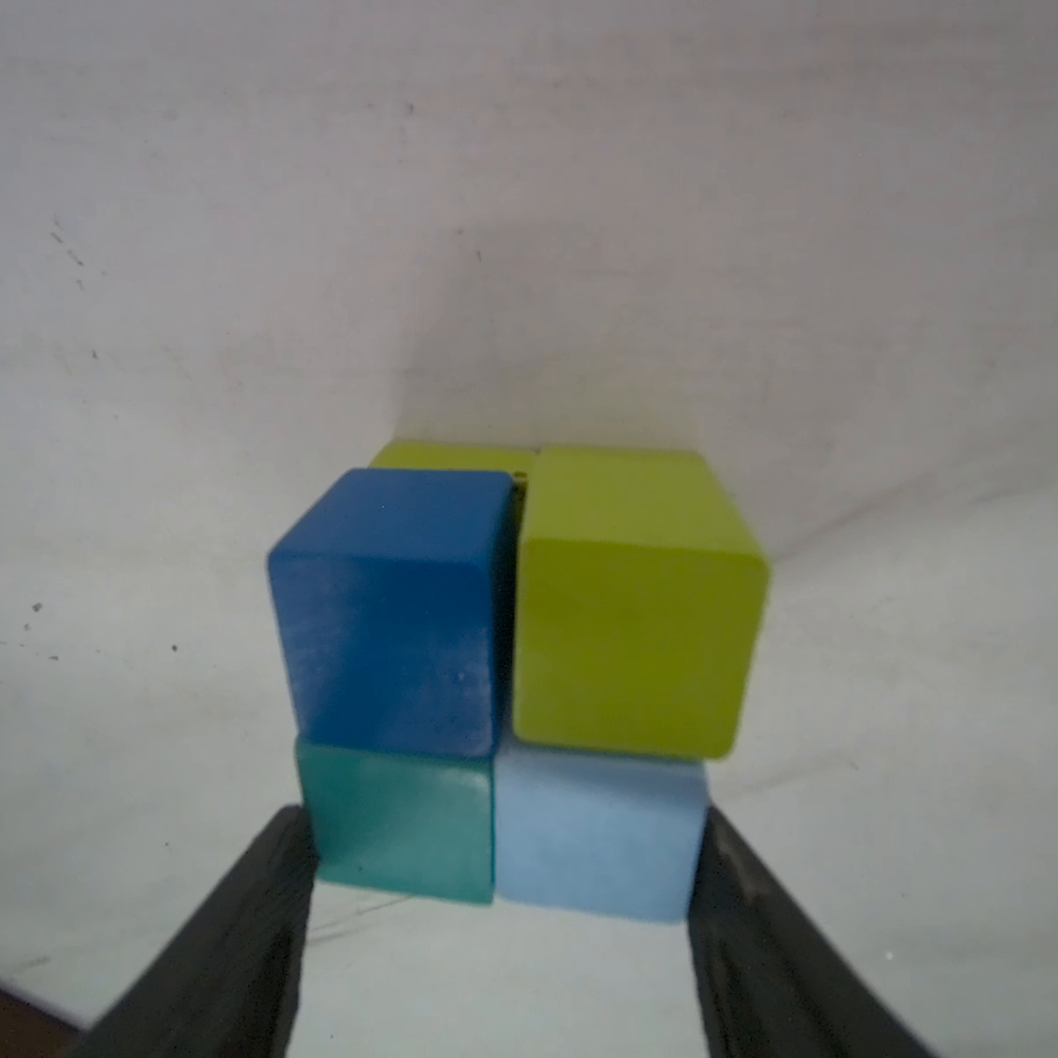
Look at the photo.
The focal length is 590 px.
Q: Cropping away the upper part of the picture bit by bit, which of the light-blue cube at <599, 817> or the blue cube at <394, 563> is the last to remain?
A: the light-blue cube
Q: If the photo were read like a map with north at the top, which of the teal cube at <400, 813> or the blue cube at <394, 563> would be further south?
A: the teal cube
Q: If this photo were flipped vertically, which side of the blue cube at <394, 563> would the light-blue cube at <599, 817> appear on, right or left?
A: right
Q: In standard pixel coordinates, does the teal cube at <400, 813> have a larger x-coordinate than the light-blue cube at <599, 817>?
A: no
